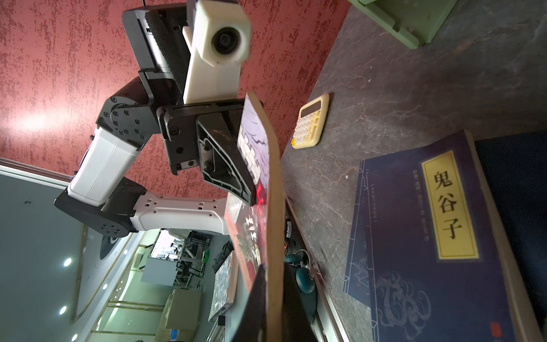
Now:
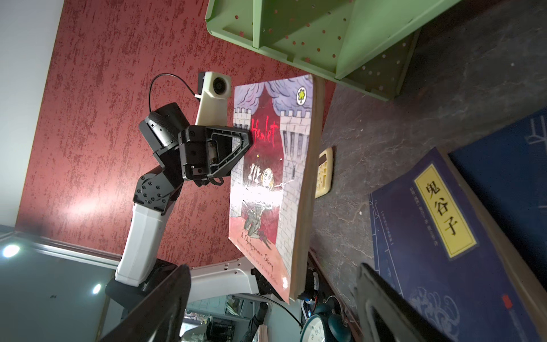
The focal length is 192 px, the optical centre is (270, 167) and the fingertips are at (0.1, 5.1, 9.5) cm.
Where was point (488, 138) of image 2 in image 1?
[531, 137]
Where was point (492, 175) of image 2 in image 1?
[521, 182]
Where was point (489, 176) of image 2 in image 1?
[516, 183]
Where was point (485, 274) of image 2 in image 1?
[477, 292]
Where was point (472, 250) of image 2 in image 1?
[470, 262]
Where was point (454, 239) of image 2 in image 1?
[451, 243]
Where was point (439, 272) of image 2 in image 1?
[421, 266]
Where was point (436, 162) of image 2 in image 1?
[457, 150]
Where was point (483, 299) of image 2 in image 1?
[464, 313]
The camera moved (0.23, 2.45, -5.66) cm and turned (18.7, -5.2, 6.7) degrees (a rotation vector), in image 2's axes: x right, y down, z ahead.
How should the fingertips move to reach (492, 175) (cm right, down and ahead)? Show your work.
Same point in image 1: (521, 182)
Lens distortion: small
Corrected for the turn = (521, 182) rotated by (-18.7, 5.2, -6.7) degrees = (597, 218)
Disparity in x = 597 - 492 = 105 px
Pixels from centre = 597 - 270 = 327 px
Depth = (focal length · move right - pixels from centre · move ahead) / disparity = (192 · 0.23 - 327 · (-5.66)) / 105 = (44.16 - (-1850.82)) / 105 = 1894.98 / 105 = 18.0 cm
Right of the camera = (x - centre x) · depth / focal length = (492 - 270) · 18.0 / 192 = 20.8 cm
Down from the camera = (y - centre y) · depth / focal length = (175 - 167) · 18.0 / 192 = 0.8 cm
Offset = (right, down, depth) - fingertips = (20.8, 0.8, 18.0) - (0.1, 5.1, 9.5) = (20.7, -4.3, 8.5) cm
If I closed now, would that point be between the fingertips? no
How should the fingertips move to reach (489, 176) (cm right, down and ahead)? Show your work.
Same point in image 1: (516, 183)
Lens distortion: small
Corrected for the turn = (516, 183) rotated by (-18.7, 5.2, -6.7) degrees = (591, 220)
Disparity in x = 591 - 489 = 102 px
Pixels from centre = 591 - 270 = 321 px
Depth = (focal length · move right - pixels from centre · move ahead) / disparity = (192 · 0.23 - 321 · (-5.66)) / 102 = (44.16 - (-1816.86)) / 102 = 1861.02 / 102 = 18.2 cm
Right of the camera ≈ 20.9 cm
Down from the camera ≈ 0.8 cm
Offset = (right, down, depth) - fingertips = (20.9, 0.8, 18.2) - (0.1, 5.1, 9.5) = (20.8, -4.3, 8.7) cm
If I closed now, would that point be between the fingertips? no
